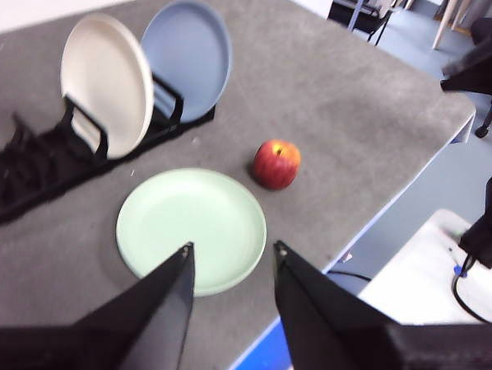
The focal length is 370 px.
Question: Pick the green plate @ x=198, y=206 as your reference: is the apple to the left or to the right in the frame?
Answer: right

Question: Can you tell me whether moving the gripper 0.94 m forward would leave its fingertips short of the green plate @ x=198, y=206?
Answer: no

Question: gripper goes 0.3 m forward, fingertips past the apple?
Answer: no

